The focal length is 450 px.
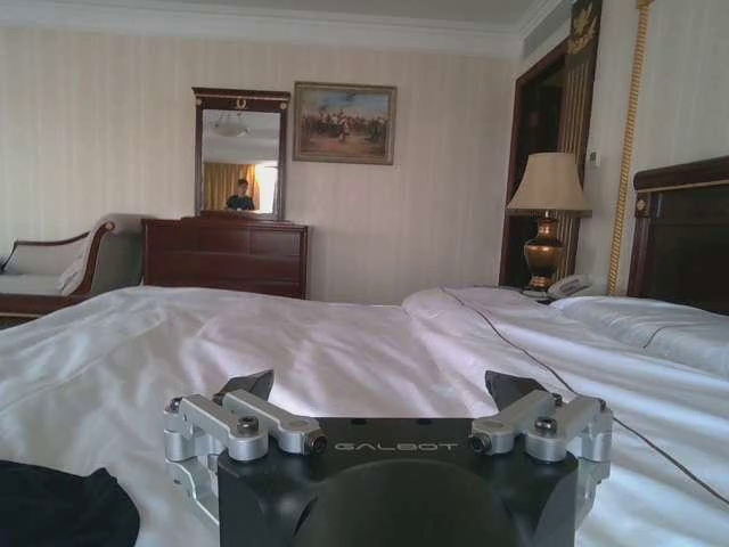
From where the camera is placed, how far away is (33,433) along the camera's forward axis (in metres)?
0.579

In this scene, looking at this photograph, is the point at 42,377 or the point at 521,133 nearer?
the point at 42,377

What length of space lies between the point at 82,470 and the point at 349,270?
10.306 feet

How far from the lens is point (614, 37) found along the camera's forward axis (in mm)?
2197

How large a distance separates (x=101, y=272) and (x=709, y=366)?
316.8cm

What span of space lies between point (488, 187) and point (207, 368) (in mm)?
3166

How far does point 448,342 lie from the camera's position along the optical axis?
101.9 centimetres

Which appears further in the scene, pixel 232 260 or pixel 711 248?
pixel 232 260

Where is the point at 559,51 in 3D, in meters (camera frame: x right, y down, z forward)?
(1.246, -1.400, 2.748)

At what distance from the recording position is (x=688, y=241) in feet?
5.289

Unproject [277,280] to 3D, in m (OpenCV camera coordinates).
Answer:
(-0.577, 0.026, 3.160)

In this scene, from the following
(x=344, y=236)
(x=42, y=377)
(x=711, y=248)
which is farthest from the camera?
(x=344, y=236)

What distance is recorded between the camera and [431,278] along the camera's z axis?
3663 millimetres

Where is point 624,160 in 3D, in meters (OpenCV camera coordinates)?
(1.238, -0.546, 2.064)

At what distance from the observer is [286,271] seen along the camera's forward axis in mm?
3155

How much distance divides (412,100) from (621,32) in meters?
1.609

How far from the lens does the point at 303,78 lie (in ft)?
11.326

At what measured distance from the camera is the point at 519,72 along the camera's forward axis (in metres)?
3.422

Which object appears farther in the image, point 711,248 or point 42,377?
point 711,248

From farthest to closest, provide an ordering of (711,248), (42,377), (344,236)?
1. (344,236)
2. (711,248)
3. (42,377)

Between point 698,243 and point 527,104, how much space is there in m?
2.125

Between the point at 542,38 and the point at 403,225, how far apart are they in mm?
1624

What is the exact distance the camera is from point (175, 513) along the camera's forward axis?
0.451 meters
